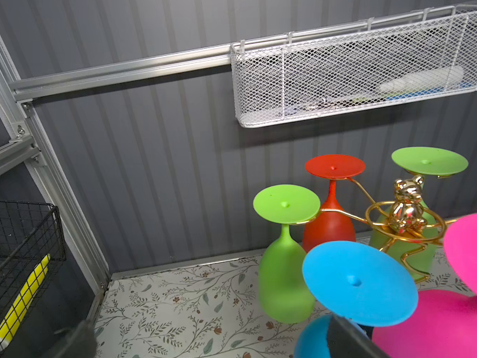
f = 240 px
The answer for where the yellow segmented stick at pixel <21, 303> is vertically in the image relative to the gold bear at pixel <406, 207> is down.
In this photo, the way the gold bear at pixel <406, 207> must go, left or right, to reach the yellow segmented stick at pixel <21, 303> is left.
